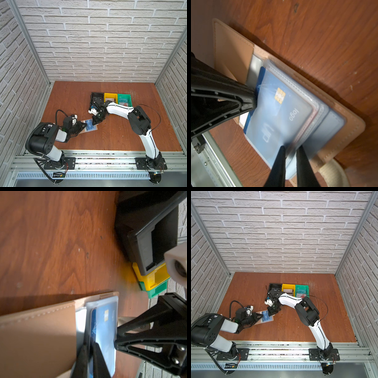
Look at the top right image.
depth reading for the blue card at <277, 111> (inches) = 4
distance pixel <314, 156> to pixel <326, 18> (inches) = 4
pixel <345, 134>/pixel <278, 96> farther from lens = pixel <278, 96>
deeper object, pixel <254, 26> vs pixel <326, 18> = pixel <254, 26>
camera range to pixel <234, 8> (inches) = 4
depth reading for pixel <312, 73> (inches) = 3
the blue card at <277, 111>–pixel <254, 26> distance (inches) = 3
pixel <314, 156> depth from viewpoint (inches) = 3
